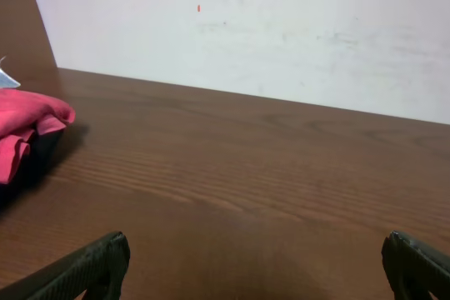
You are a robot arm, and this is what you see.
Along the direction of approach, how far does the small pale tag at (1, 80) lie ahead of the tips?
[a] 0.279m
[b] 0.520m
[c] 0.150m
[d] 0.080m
a

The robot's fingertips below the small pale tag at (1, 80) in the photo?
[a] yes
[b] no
a

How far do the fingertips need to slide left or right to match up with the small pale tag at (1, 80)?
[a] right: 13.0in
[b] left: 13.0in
b

